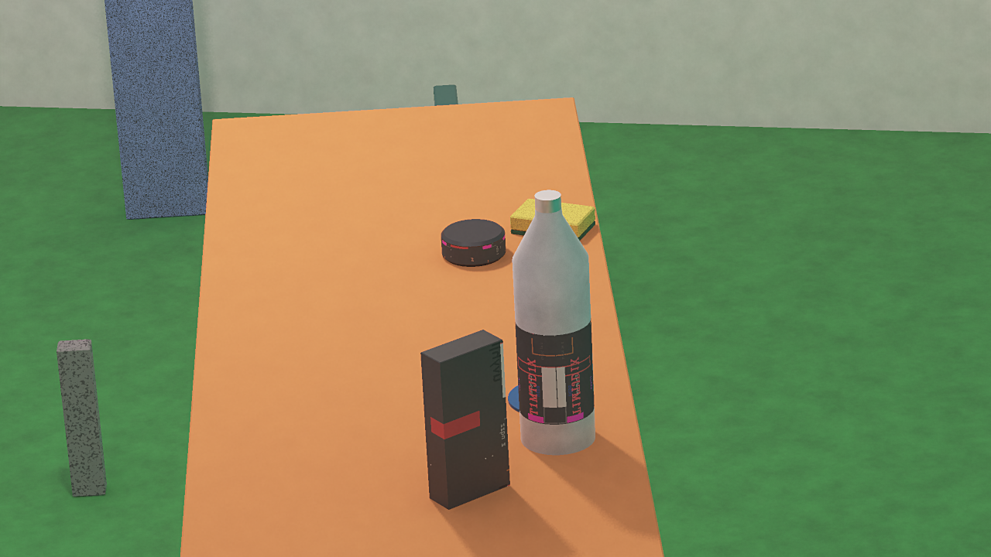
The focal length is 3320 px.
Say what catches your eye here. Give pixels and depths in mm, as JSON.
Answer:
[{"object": "can", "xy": [473, 242], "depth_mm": 4347}, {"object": "bottle", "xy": [553, 333], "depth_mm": 3802}]

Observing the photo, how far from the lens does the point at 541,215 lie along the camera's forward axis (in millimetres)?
3774

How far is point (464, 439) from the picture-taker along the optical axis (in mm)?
3738

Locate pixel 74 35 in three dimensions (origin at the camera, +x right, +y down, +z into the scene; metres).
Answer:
(-0.943, -0.546, 7.440)

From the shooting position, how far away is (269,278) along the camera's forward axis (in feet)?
14.30

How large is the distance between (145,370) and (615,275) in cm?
96.1

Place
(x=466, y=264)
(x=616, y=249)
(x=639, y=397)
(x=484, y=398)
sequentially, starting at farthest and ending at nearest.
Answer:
1. (x=616, y=249)
2. (x=639, y=397)
3. (x=466, y=264)
4. (x=484, y=398)

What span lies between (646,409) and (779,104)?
4.497 ft

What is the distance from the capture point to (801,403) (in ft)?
19.73

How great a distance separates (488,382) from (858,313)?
270.5 centimetres

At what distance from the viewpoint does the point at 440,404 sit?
12.152ft

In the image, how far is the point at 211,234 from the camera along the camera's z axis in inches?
177.11

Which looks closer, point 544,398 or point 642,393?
point 544,398

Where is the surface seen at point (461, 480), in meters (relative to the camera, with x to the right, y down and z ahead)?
(-0.038, 0.229, 3.755)

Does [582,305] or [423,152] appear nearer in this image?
[582,305]

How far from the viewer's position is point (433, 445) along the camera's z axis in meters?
3.74

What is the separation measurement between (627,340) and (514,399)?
7.561 feet

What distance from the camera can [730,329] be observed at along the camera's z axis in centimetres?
630.7
